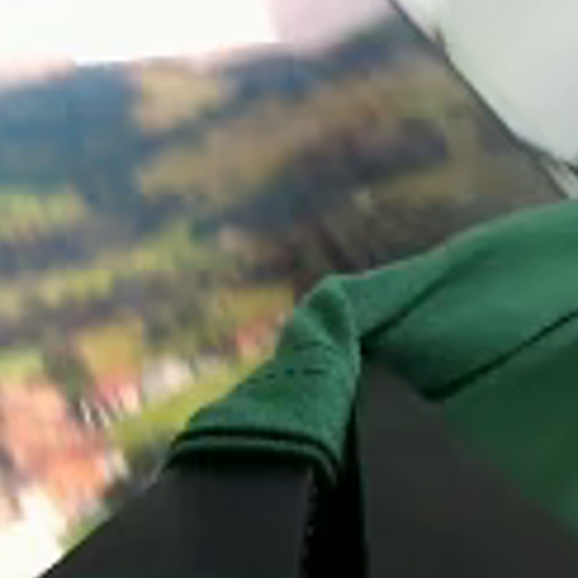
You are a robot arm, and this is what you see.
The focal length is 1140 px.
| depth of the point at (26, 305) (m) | 0.81 |
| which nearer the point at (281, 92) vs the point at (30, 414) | point at (30, 414) |
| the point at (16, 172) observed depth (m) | 0.88 |
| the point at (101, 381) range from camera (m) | 0.80 |
